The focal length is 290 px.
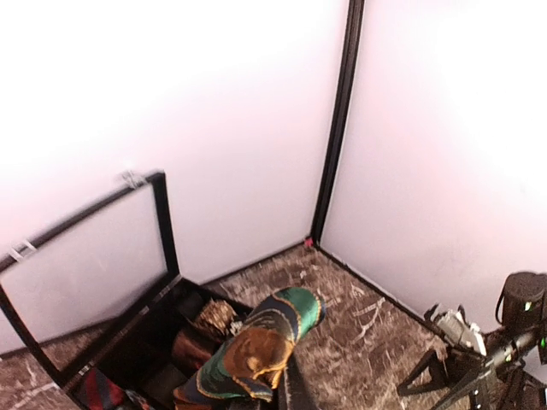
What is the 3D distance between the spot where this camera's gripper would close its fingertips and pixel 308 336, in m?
0.556

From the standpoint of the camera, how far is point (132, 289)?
552mm

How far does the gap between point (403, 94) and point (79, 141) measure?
68.2 cm

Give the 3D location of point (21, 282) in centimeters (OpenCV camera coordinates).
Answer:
(-32.3, 10.1, 28.5)

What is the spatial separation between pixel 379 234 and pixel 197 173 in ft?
1.703

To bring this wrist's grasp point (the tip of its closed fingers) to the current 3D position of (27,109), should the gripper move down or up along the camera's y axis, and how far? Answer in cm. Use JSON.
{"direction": "up", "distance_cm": 19.5}

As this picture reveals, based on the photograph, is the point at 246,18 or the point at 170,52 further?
the point at 246,18

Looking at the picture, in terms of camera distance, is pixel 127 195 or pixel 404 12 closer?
pixel 127 195

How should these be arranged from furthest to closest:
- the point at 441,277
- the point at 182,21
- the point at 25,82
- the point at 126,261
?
1. the point at 441,277
2. the point at 126,261
3. the point at 182,21
4. the point at 25,82

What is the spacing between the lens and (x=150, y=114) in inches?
17.81

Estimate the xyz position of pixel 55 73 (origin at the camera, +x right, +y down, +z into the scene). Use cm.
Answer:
(-30.5, -19.3, 31.9)

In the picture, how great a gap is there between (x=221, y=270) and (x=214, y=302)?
0.191 m

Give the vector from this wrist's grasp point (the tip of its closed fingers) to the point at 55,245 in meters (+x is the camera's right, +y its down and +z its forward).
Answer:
(-0.311, 0.004, 0.260)

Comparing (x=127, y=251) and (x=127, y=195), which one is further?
(x=127, y=251)

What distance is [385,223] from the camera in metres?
0.755

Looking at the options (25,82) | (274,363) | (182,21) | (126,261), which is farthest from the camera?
(126,261)

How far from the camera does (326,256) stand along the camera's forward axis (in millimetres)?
846

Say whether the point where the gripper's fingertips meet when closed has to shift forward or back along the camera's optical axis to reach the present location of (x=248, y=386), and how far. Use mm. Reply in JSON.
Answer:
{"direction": "back", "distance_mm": 26}

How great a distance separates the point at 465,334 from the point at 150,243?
1.790 feet

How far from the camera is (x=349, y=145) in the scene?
79.1 cm

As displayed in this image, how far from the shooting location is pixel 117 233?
1.589ft

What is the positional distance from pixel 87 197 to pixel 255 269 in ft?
1.542

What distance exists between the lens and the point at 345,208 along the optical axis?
85.7cm

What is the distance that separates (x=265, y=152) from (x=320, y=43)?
0.973 ft

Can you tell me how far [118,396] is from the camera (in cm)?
34.2

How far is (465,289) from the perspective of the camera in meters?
0.588

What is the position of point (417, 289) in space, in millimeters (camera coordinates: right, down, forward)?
(412, 229, 705)
